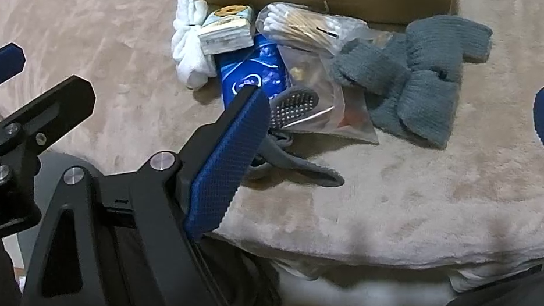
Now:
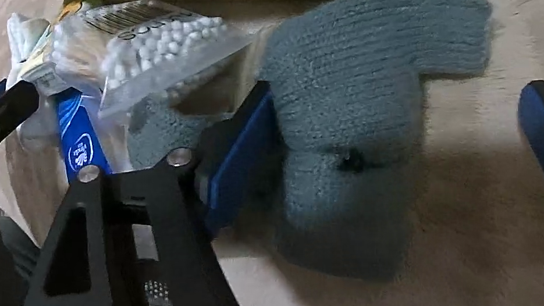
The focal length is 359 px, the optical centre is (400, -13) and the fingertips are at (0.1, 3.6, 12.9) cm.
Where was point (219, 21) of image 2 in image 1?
[364, 23]
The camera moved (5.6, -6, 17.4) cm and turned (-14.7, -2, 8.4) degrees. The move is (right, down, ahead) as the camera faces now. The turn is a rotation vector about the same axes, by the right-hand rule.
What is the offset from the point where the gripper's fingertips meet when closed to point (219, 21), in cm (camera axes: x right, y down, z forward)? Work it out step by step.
Match in image 1: (364, 23)
Lens distortion: too large to triangulate
Estimated depth ≈ 13.8 cm
Right of the camera ≈ -7.7 cm
Down from the camera ≈ 1.4 cm
From the fingertips = (right, down, depth) − fingertips = (-7.7, 1.4, 13.8) − (0.1, 3.6, 12.9) = (-7.8, -2.2, 0.9) cm
Is that point where the fingertips would close? no
